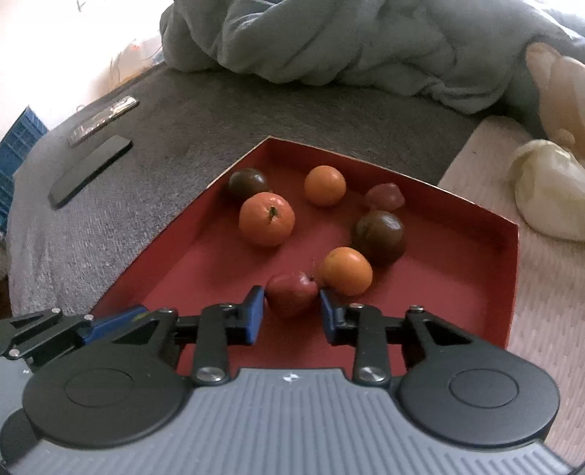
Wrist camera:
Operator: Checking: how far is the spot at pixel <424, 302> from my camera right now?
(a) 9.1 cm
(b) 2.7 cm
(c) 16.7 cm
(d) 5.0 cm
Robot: c
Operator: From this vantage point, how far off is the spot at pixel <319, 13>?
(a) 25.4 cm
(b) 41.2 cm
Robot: a
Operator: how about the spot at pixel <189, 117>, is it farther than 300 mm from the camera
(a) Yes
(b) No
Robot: a
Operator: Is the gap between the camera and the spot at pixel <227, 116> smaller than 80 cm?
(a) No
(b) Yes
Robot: b
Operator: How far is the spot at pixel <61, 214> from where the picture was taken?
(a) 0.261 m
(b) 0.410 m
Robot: a
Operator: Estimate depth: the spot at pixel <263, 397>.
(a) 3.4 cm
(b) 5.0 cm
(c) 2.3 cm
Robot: b
